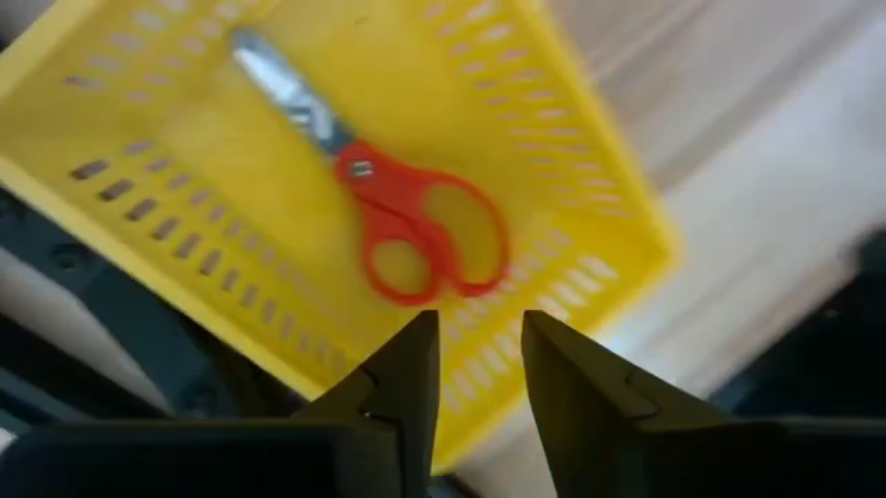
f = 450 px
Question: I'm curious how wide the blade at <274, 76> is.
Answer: Approximately 13 mm.

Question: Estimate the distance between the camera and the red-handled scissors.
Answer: 162 mm from the camera.

